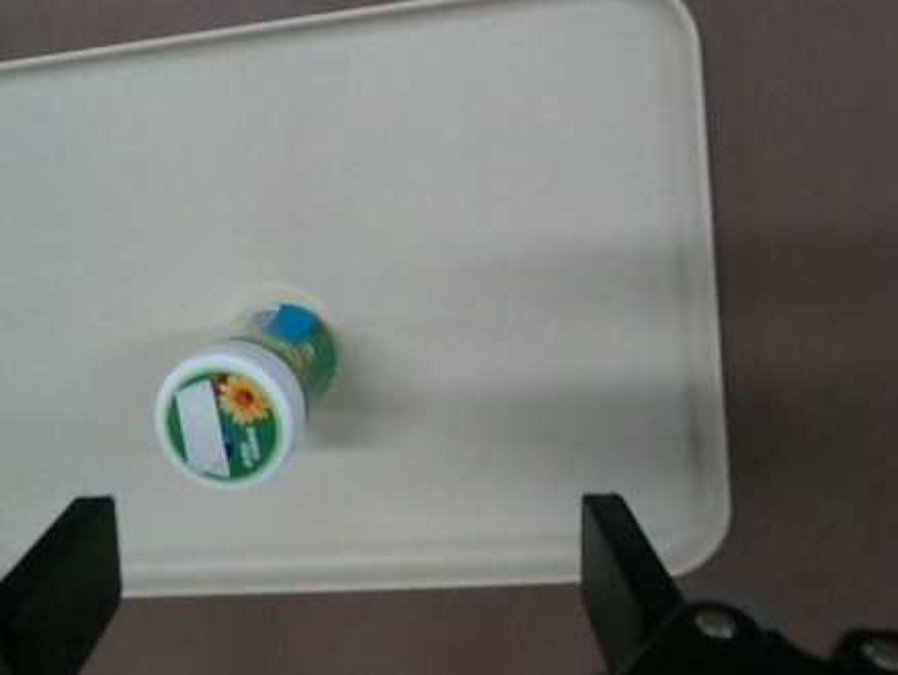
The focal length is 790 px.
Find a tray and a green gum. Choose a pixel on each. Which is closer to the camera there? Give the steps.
Tray: at (519, 210), depth ≈ 35.0 cm
Green gum: at (242, 409), depth ≈ 29.2 cm
Comparison: 29.2 < 35.0
Answer: green gum
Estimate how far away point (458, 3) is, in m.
0.34
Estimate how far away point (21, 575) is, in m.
0.11
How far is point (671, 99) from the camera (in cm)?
33.3
